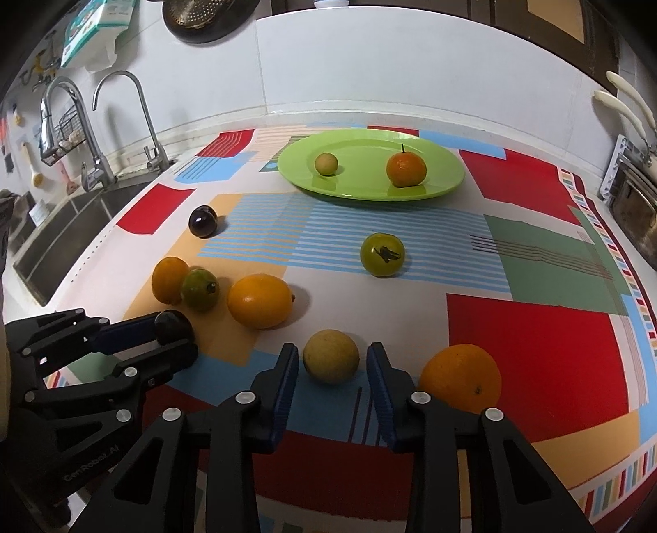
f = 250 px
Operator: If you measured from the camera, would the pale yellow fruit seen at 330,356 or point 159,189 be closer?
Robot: the pale yellow fruit seen at 330,356
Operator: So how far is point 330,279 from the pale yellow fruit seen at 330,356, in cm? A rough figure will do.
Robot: 7 cm
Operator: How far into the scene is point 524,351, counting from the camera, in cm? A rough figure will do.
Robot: 12 cm
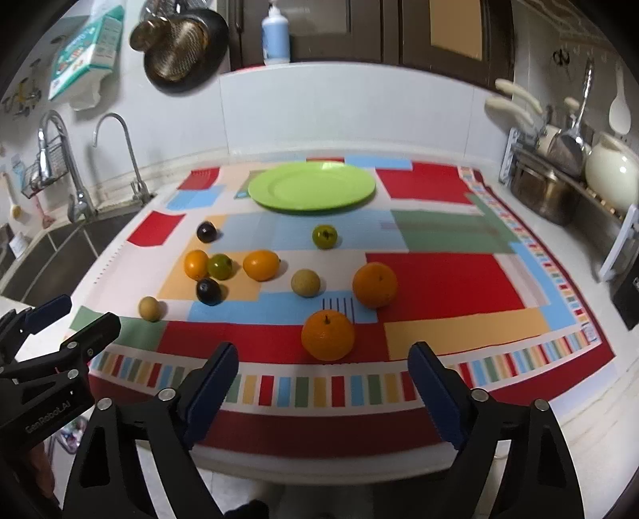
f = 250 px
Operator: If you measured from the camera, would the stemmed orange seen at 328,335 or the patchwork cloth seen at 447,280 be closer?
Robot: the stemmed orange
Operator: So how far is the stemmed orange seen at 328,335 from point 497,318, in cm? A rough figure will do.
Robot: 18 cm
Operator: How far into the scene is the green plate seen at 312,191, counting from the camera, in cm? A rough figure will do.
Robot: 40 cm
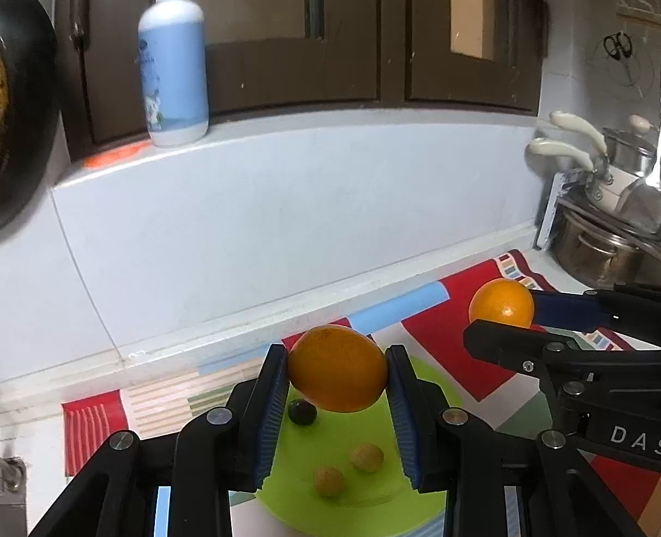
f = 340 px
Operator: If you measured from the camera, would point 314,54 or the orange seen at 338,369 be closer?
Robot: the orange seen at 338,369
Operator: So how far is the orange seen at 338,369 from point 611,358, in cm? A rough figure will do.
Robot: 9 cm
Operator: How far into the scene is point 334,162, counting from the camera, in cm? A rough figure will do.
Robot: 32 cm
